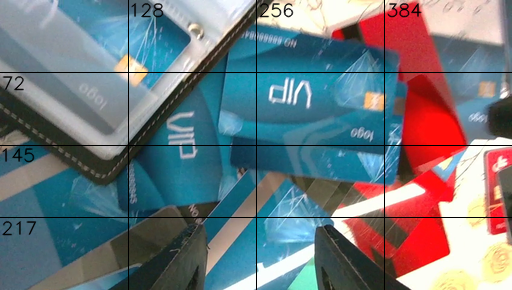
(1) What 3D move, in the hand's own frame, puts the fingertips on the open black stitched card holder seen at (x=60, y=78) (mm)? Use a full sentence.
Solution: For the tool tip to get to the open black stitched card holder seen at (x=60, y=78), move it 77 millimeters to the left, 52 millimeters up and 27 millimeters forward.
